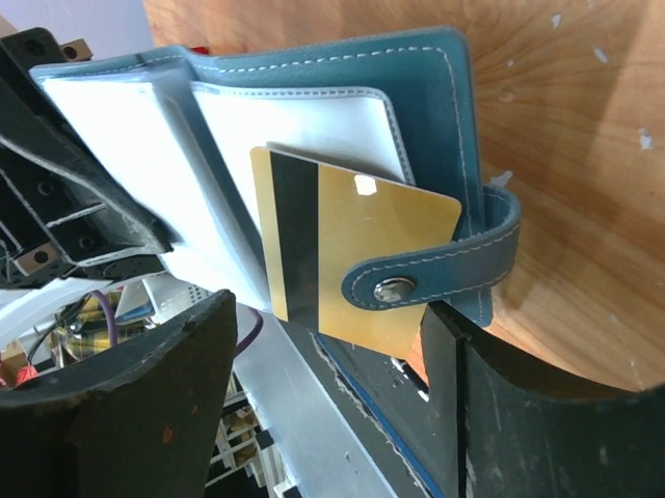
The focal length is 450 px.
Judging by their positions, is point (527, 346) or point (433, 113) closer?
point (433, 113)

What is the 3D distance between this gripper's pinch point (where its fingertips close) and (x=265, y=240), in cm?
3.2

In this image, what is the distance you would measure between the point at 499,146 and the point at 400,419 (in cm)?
18.5

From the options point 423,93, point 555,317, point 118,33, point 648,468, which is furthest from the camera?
point 118,33

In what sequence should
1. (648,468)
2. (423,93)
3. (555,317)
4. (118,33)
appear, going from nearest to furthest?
(648,468), (423,93), (555,317), (118,33)

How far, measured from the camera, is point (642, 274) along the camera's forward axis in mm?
103

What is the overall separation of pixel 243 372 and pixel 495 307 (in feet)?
2.259

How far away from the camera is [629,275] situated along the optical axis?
0.349 ft

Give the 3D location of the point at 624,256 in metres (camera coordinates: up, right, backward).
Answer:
(-0.002, 0.071, -0.106)

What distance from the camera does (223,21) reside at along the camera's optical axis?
1.005ft

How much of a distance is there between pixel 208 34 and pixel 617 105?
328 millimetres

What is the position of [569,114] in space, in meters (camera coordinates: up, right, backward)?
(0.033, 0.058, -0.107)

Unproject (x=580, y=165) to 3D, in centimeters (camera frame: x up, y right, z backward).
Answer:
(2.1, 6.2, -10.9)

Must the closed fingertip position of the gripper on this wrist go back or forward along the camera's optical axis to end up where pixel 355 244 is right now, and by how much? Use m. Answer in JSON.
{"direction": "back", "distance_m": 0.030}

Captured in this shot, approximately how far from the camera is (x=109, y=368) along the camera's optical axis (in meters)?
0.083

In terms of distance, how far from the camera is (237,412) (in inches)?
202.19

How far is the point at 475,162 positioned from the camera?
4.02 inches

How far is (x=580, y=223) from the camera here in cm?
11.4

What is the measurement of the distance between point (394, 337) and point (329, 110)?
76mm

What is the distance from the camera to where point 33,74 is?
154 mm

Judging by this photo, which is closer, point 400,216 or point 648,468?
point 648,468

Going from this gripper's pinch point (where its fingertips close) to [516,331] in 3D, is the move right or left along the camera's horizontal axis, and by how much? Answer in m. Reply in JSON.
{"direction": "right", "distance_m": 0.064}

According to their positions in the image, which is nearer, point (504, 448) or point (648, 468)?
point (648, 468)

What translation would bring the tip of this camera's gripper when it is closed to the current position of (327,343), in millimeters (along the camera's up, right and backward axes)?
(-53, -2, -179)

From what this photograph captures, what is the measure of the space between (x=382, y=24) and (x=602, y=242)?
0.345ft

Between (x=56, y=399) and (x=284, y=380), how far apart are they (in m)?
0.463

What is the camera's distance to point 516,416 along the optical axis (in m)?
0.065
